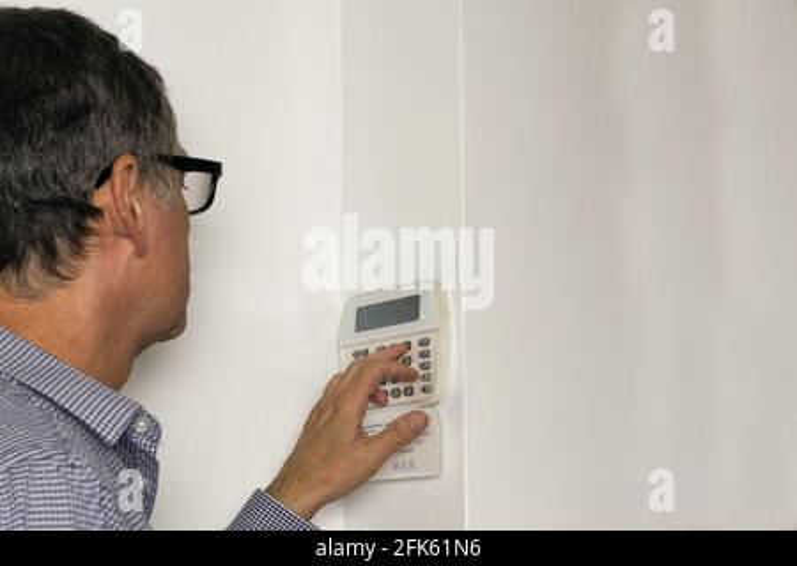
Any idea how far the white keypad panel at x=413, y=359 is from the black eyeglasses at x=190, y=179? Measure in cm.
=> about 24 cm
